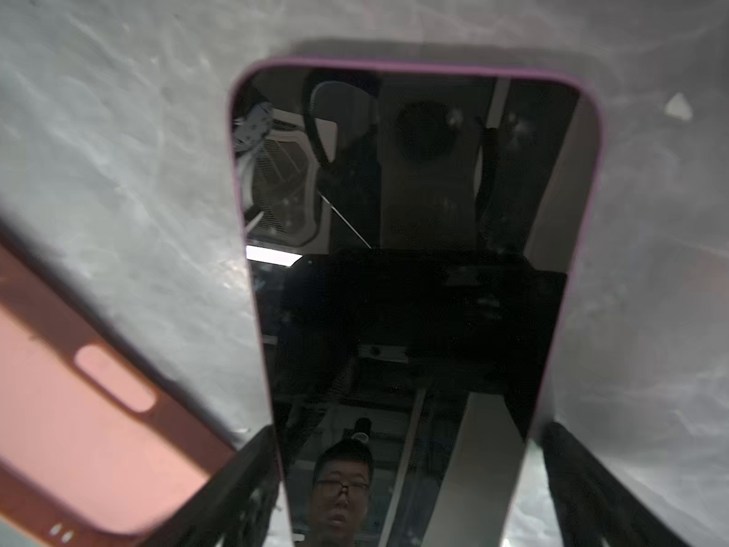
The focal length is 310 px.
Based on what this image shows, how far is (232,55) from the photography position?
2.55 inches

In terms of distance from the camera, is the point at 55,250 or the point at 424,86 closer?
the point at 424,86

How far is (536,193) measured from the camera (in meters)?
0.063

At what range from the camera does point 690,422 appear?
0.257 feet

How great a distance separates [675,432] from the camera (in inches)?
3.17

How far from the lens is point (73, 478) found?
0.124 m

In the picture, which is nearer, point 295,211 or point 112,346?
point 295,211

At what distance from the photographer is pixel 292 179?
2.78 inches

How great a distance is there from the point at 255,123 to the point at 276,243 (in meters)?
0.025

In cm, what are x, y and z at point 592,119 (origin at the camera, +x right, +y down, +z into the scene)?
(4.7, -3.0, 5.6)

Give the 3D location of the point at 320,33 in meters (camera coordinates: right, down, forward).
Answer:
(-0.008, -0.044, 0.060)

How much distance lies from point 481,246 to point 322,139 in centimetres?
4.2

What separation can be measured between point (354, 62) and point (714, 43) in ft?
0.229

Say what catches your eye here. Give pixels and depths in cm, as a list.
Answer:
- phone [408,237]: 7.0 cm

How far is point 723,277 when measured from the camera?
0.062 m

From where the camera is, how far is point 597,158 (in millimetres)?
58

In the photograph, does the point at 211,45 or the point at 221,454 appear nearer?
the point at 211,45

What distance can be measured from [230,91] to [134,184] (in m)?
0.032
